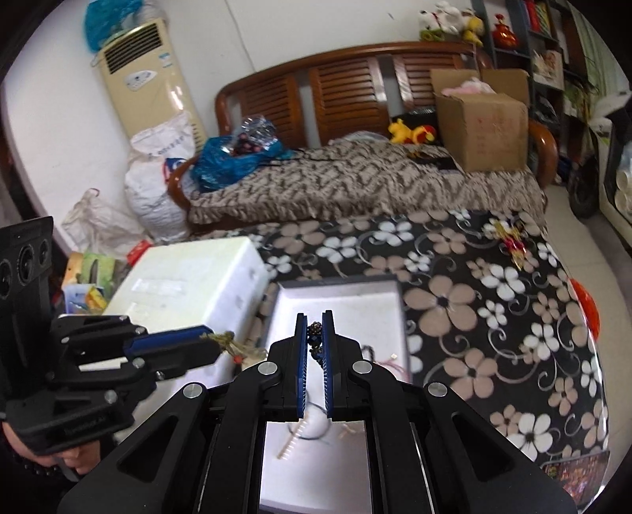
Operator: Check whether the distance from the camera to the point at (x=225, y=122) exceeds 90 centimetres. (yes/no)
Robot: Yes
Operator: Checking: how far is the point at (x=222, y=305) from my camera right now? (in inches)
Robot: 11.4 inches
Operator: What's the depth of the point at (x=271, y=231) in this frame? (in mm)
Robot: 527 millimetres
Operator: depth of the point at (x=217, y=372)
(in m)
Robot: 0.270 metres
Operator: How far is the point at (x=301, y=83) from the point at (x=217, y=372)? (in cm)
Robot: 144.1 centimetres
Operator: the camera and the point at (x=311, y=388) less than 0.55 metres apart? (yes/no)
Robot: Yes
